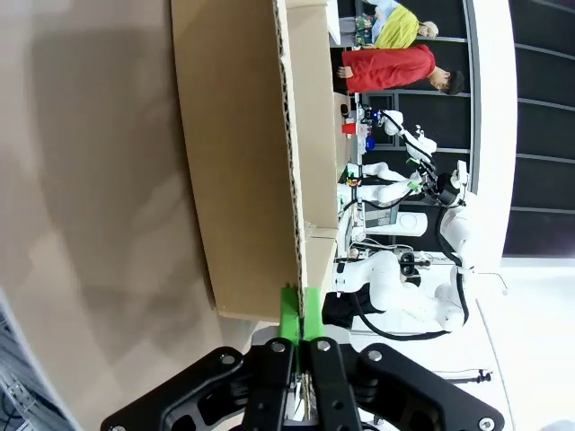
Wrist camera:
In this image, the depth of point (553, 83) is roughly 3.39m.
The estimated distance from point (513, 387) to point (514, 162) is 3.17m.
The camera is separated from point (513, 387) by 2.68m.
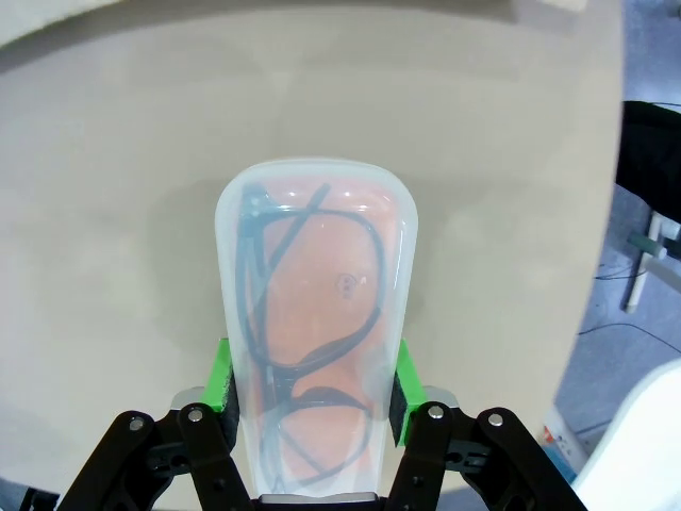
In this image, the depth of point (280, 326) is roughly 0.12m.
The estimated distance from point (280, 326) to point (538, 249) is 0.17m.
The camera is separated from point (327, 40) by 0.15m.
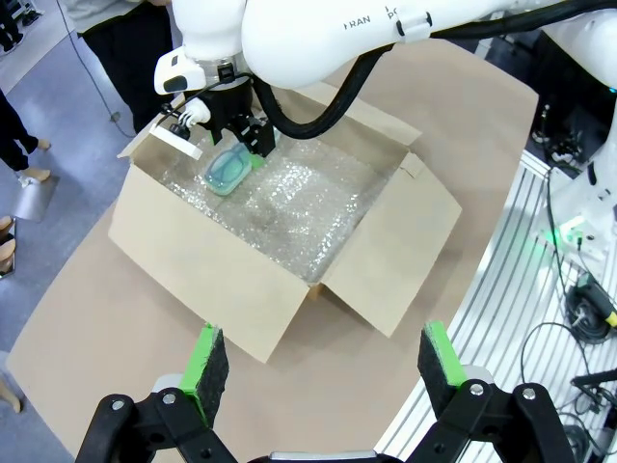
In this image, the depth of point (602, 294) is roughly 0.60m.
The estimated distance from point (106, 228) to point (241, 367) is 0.34m.
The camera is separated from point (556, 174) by 0.78m.
